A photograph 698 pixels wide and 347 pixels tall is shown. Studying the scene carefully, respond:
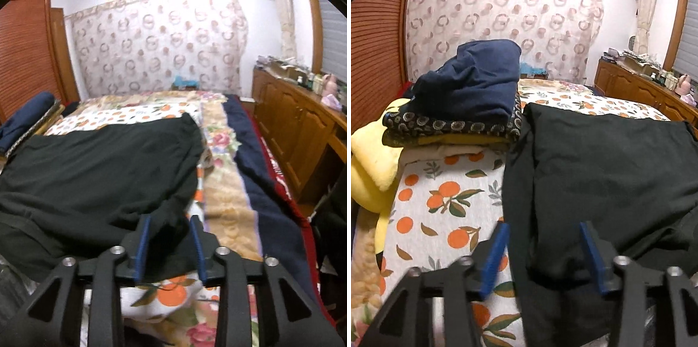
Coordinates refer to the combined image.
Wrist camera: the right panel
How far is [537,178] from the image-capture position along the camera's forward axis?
0.203 m

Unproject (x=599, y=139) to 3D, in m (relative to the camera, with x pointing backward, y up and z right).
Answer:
(-0.264, 0.053, 0.115)

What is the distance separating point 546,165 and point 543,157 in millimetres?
12

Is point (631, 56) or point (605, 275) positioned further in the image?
point (631, 56)

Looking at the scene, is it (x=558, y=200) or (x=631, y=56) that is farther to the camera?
(x=631, y=56)

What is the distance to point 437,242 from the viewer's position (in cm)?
15.2

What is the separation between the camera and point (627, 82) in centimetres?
154.9

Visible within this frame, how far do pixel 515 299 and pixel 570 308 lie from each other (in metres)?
0.043

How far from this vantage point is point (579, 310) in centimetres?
10.5

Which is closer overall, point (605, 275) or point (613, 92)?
point (605, 275)

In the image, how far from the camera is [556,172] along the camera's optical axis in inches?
8.25

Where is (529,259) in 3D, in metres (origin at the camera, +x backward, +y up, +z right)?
(-0.141, -0.072, 0.002)

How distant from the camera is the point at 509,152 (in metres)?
0.233

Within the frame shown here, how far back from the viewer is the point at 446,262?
140 mm

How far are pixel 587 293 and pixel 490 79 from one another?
0.256m

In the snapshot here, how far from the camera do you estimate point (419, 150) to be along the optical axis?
22.2 centimetres

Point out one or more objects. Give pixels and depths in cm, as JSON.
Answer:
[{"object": "orange-print sheet", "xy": [436, 200], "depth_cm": 18.7}, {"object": "black garment", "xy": [611, 171], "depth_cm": 21.5}]

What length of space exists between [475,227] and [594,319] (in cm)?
13.2
